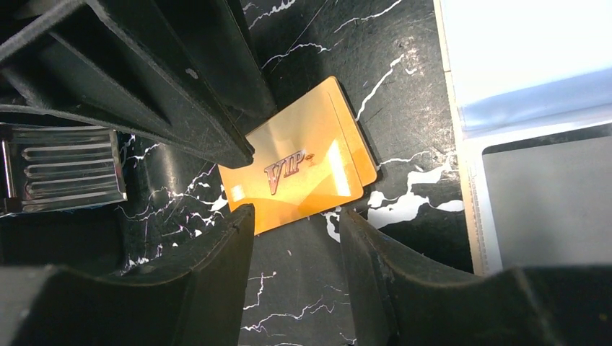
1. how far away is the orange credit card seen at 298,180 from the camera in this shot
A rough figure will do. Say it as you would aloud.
six inches
